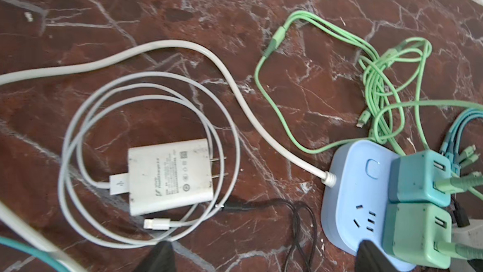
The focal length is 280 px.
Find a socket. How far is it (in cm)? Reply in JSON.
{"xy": [351, 195], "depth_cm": 25.3}
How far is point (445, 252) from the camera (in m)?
0.203
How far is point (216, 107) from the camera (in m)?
0.266
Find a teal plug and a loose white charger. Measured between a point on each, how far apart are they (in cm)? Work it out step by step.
Teal plug: at (417, 178), depth ≈ 23.7 cm
Loose white charger: at (171, 175), depth ≈ 21.0 cm
Gap in the image plane ≈ 20.0 cm
Depth gap = 23.7 - 21.0 = 2.7 cm
Distance = sqrt(gap in the image plane^2 + depth gap^2) = sqrt(20.0^2 + 2.7^2) = 20.2 cm
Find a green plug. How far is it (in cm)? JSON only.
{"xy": [413, 234], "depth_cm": 22.1}
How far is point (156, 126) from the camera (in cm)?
24.2
